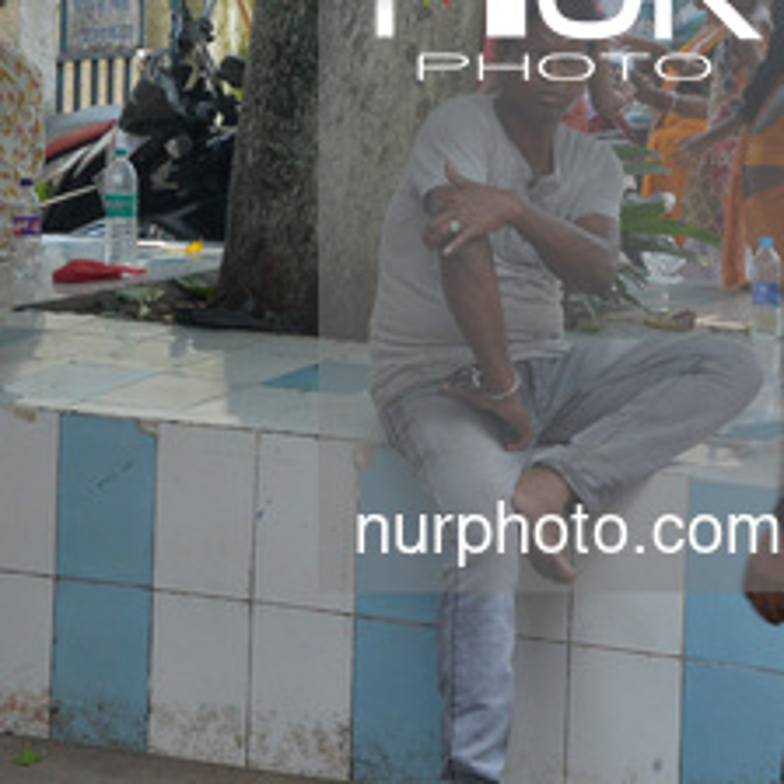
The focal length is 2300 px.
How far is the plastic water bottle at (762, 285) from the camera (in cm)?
507.4
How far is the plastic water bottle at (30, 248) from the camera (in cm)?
661.3
